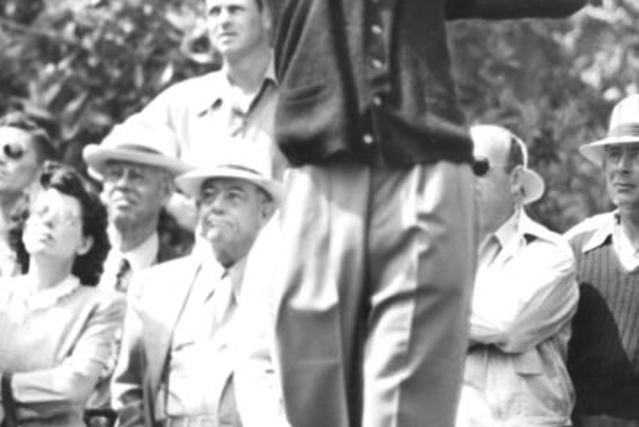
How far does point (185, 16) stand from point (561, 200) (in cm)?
248

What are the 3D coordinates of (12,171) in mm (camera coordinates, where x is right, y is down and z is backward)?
(-1423, -196, -17666)

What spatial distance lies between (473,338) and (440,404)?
4237 mm

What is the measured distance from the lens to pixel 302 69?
10.1 meters

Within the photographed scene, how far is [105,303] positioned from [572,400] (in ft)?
7.38

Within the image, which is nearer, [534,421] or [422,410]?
[422,410]

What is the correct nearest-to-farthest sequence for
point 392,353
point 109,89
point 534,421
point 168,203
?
point 392,353, point 534,421, point 168,203, point 109,89

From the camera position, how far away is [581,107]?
22686 mm

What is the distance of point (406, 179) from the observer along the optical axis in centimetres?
1006

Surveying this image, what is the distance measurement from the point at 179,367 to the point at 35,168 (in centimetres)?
292

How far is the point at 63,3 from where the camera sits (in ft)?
74.7

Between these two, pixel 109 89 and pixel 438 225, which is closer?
pixel 438 225

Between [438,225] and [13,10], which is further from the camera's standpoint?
[13,10]

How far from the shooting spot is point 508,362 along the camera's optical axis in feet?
46.9

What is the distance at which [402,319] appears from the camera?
9.97m

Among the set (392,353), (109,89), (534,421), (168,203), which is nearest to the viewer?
(392,353)

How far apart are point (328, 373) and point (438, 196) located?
0.56m

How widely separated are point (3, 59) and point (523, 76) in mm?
3075

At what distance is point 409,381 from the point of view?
32.7 ft

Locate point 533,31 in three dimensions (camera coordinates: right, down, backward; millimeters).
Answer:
(1286, -1094, -22925)

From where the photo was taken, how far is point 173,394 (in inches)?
592

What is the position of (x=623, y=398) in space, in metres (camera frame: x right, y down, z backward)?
(1.15, 0.70, -14.48)

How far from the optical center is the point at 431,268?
9.97 m
